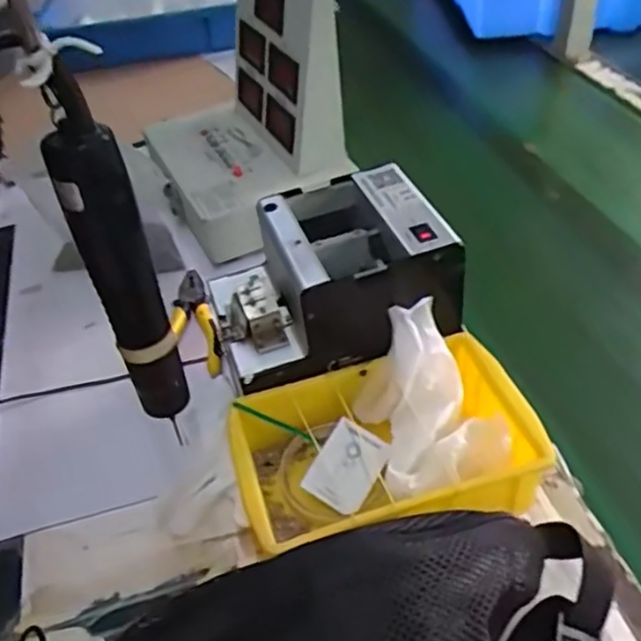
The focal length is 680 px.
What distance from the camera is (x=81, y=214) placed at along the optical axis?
35.2 cm

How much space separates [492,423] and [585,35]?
2.683 feet

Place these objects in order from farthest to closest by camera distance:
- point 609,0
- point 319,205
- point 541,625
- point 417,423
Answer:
point 609,0, point 319,205, point 417,423, point 541,625

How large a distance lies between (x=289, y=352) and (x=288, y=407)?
4.4 centimetres

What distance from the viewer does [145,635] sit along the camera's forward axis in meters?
0.356

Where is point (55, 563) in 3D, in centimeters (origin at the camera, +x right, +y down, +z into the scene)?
(-18.8, 17.3, 48.3)

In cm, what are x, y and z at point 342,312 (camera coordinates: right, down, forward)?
(1.5, -0.6, 48.4)

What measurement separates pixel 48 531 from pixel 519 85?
3.236 ft

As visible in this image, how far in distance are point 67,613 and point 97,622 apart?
23mm

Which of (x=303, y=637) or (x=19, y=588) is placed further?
(x=19, y=588)

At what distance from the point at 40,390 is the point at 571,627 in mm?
463

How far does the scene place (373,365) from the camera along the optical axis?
51.2cm

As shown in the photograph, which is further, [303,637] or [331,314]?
[331,314]

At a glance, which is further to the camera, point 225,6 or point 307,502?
point 225,6

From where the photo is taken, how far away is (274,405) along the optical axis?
1.682 ft

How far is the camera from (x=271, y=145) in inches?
30.05

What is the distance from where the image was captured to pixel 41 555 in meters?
0.490

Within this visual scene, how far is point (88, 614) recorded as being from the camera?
45.5cm

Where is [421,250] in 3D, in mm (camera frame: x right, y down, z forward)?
(72, -50, 483)

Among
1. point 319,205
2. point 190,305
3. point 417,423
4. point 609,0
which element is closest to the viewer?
point 417,423

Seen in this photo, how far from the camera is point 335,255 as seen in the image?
0.533 metres

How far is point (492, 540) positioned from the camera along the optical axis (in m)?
0.377

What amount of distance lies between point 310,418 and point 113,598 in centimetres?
18.5
